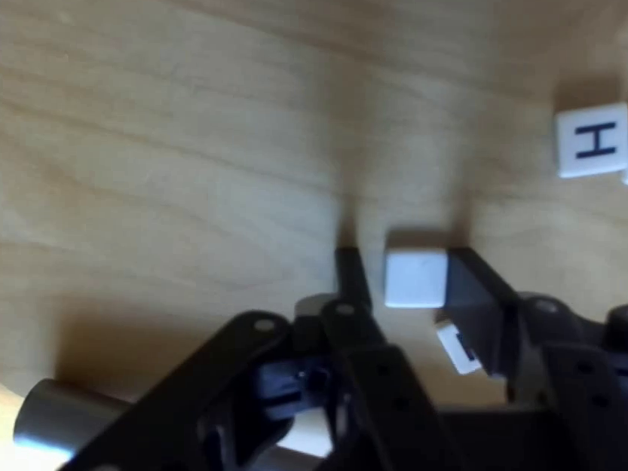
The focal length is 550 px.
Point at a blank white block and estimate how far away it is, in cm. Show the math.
Pixel: (415, 279)
Endpoints: (385, 277), (446, 279)
Size in pixels = √((446 − 385)² + (279 − 277)²) = 61 px
Actual size ≈ 1.8 cm
Distance from the camera = focal length × actual size / size in pixels = 550 × 1.8 / 61 = 16.2 cm
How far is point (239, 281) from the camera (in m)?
0.173
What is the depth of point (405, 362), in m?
0.099
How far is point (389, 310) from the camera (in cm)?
17.5
